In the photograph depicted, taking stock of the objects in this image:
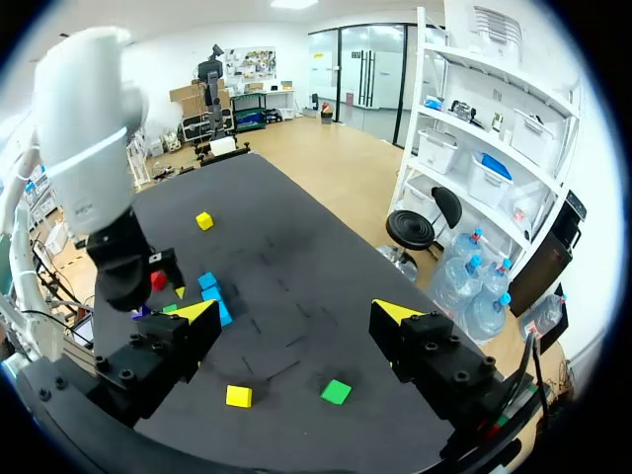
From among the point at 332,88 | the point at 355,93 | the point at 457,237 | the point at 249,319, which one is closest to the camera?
the point at 249,319

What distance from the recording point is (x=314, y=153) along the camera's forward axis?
8.745ft

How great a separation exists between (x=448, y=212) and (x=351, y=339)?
0.969 meters

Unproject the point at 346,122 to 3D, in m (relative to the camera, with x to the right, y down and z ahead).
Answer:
(0.872, -2.147, 3.726)

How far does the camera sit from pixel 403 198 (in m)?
1.489

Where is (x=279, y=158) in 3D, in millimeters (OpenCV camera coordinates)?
(-288, -915, 2550)

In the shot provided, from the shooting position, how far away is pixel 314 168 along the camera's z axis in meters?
2.346

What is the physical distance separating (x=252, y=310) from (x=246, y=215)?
0.891ft

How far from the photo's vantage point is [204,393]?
0.222 m

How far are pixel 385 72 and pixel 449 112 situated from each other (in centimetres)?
235.5

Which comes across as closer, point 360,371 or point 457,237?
point 360,371

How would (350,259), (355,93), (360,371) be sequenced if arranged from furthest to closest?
(355,93) → (350,259) → (360,371)

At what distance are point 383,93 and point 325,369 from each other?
371.3cm

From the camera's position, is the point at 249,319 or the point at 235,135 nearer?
the point at 249,319

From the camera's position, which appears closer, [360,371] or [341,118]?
[360,371]

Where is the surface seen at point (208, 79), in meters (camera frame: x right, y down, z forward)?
(-1.133, -1.827, 1.848)

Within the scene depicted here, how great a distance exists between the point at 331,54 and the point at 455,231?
3.923m

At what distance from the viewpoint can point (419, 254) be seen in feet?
4.577

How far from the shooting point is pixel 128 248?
0.169 metres

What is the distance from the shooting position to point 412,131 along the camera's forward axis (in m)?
1.163

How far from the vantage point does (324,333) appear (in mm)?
315

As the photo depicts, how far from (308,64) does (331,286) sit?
502.6 centimetres

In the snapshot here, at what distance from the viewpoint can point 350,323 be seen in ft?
1.072
